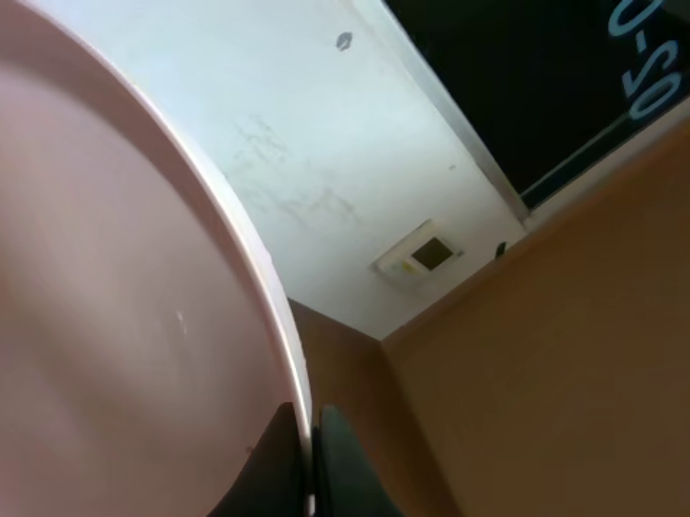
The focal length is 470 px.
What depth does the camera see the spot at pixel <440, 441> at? Approximately 84.3 cm
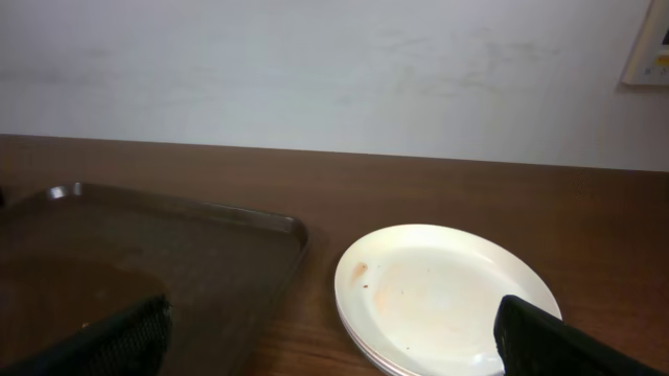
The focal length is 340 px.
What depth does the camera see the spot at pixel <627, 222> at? Approximately 43.0 cm
